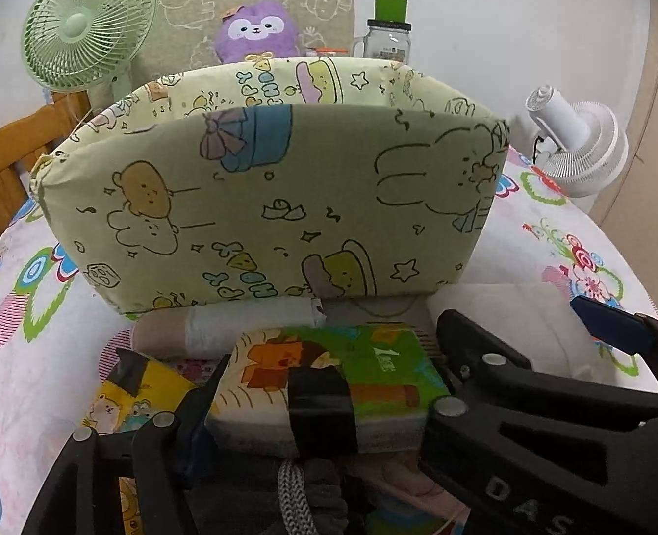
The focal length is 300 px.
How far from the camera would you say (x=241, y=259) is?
118 mm

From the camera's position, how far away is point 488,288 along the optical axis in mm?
140

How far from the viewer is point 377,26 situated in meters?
0.356

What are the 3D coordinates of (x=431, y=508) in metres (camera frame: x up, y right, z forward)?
(-0.086, 0.037, 0.078)

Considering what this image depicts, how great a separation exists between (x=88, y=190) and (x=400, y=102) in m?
0.188

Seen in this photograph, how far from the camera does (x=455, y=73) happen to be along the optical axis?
53.5 centimetres

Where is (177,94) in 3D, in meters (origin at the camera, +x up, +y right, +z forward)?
(0.132, -0.114, 0.181)

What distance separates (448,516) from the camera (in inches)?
3.00

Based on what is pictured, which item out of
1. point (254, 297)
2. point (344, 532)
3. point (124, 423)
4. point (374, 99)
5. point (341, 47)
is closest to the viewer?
point (344, 532)

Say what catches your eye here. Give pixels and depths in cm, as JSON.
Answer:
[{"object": "pale roll", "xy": [228, 331], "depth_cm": 12.1}, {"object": "bin", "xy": [276, 193], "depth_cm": 9.8}, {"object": "yellow pack", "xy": [139, 400], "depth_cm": 8.8}, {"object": "green pack", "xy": [375, 361], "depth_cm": 9.2}]

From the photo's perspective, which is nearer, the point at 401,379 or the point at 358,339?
the point at 401,379

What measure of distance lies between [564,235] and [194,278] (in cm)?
27.7

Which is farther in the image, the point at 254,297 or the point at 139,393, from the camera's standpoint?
the point at 254,297

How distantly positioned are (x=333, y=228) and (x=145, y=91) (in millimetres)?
177

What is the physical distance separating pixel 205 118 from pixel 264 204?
0.036 metres

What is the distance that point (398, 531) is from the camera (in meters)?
0.078

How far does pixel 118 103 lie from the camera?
0.130 metres

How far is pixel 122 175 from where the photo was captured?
7.9 cm
